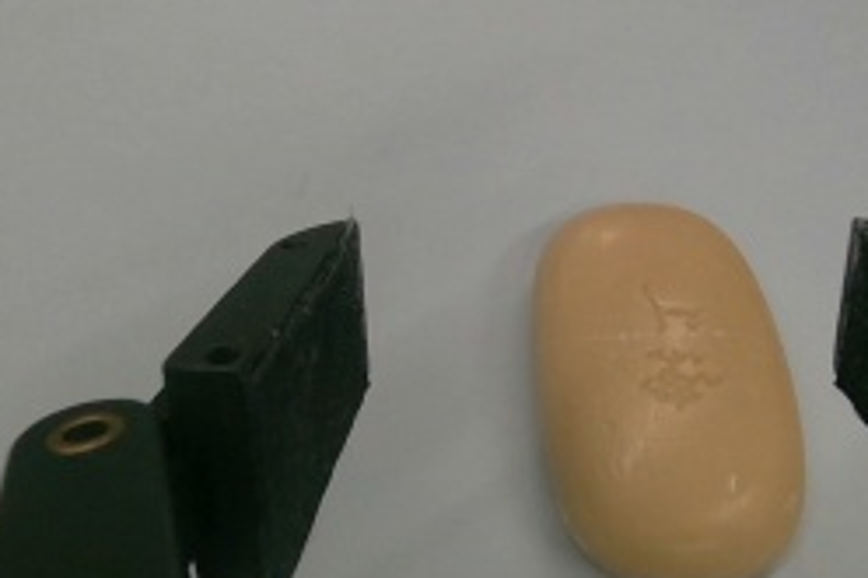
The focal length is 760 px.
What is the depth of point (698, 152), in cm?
23.3
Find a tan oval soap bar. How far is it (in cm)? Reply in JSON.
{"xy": [666, 408], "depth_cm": 15.9}
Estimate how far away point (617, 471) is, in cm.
15.4
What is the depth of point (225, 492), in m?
0.07
